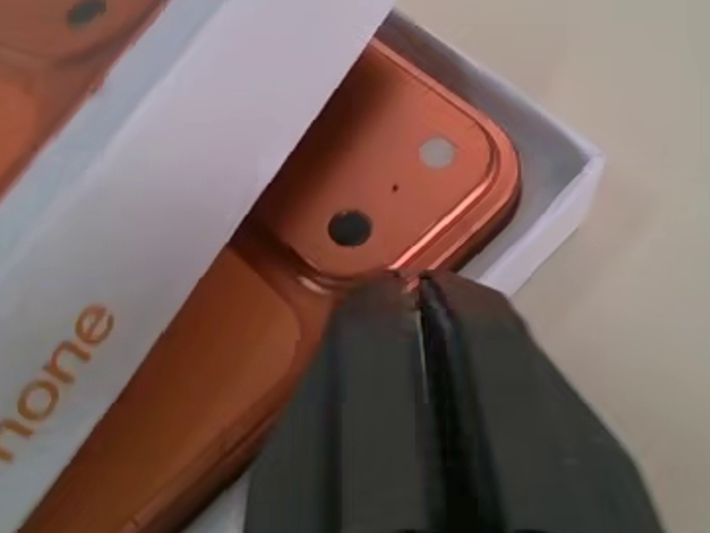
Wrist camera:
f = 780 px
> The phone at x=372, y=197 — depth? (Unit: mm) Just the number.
124
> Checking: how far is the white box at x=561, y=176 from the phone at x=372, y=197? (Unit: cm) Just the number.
3.3
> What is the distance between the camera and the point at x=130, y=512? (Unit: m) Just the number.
0.103
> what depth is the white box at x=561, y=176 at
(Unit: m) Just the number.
0.131
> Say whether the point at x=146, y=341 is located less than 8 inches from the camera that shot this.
yes
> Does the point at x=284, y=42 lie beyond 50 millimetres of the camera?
yes
